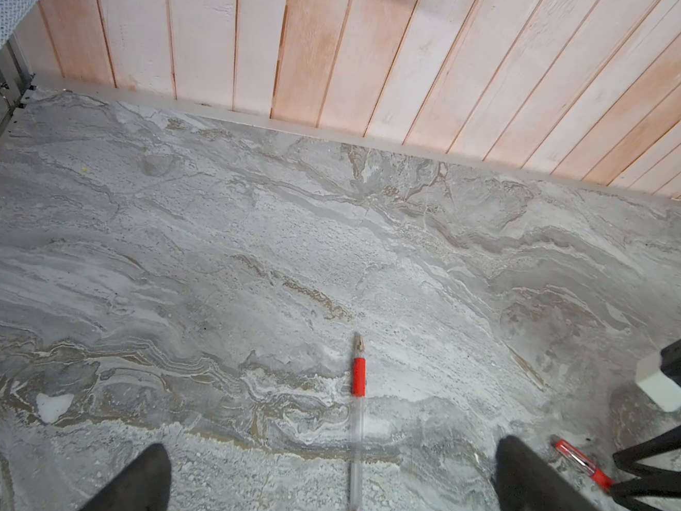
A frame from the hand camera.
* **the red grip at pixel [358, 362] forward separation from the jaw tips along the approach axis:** 6 inches
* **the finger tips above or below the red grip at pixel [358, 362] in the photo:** below
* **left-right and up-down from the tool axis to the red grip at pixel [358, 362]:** right by 1 inch and down by 5 inches
